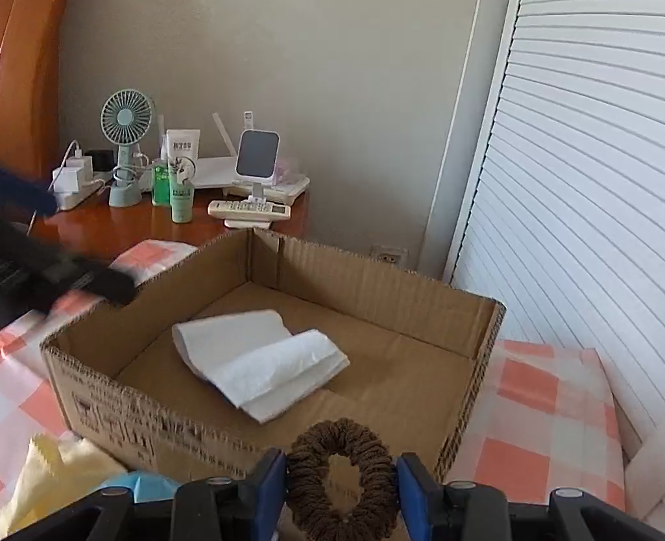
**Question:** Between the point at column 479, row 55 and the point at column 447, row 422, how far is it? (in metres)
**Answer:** 0.805 metres.

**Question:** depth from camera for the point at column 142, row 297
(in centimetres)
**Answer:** 34.8 centimetres.

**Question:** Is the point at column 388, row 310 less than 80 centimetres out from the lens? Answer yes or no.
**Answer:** Yes.

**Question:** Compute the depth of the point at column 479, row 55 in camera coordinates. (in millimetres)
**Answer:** 882 millimetres.

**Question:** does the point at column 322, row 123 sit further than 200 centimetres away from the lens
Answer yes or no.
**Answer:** No.

